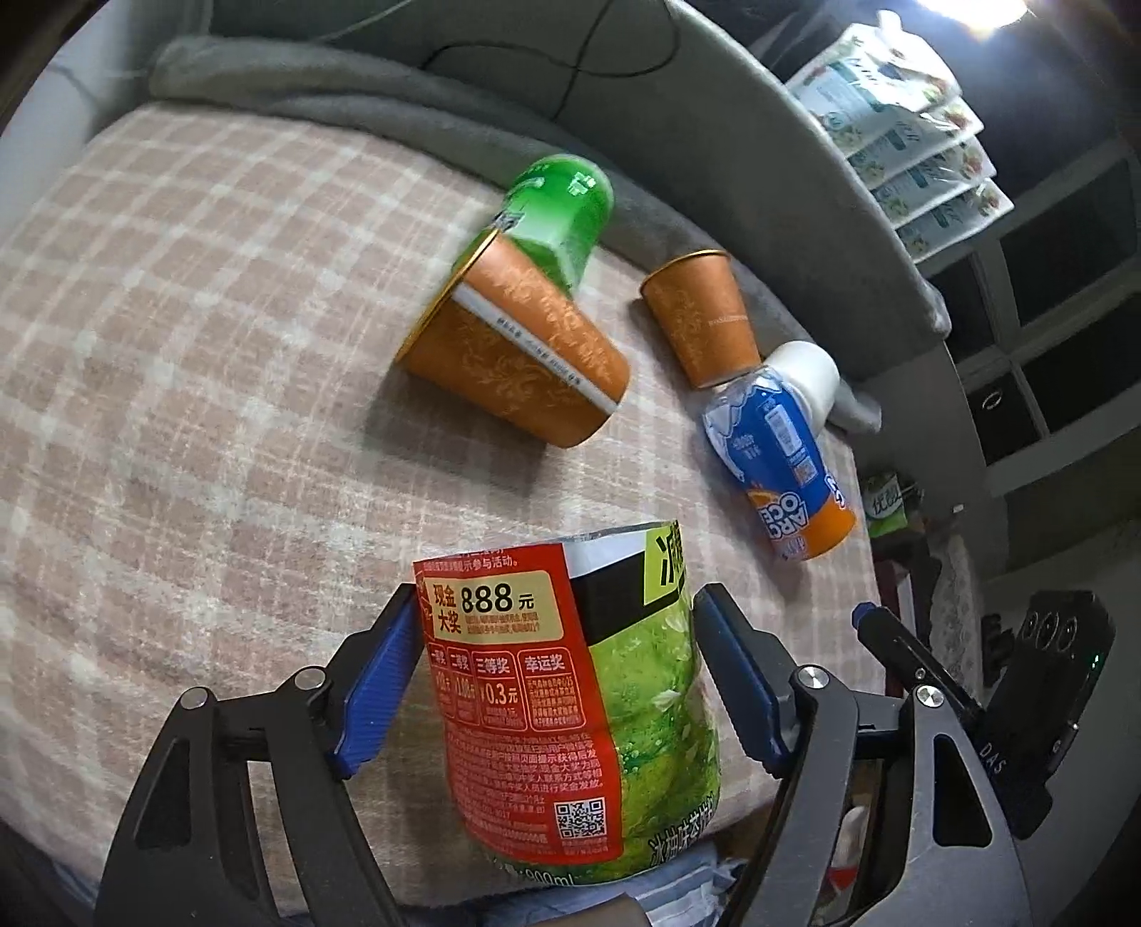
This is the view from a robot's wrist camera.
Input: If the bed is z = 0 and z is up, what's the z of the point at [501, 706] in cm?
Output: Around 7.1 cm.
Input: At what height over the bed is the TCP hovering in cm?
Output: Around 4.6 cm.
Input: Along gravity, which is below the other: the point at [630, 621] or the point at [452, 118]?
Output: The point at [452, 118].
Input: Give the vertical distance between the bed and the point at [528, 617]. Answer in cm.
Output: Around 8.0 cm.
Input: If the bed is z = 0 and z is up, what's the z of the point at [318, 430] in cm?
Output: Around 0.0 cm.
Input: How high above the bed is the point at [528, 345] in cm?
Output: Around 5.1 cm.
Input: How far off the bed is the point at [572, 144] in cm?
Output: Around 4.9 cm.
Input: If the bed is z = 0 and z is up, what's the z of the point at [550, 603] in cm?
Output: Around 8.4 cm.
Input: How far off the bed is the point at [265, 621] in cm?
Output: Around 0.0 cm.
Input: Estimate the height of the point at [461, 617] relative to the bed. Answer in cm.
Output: Around 6.8 cm.
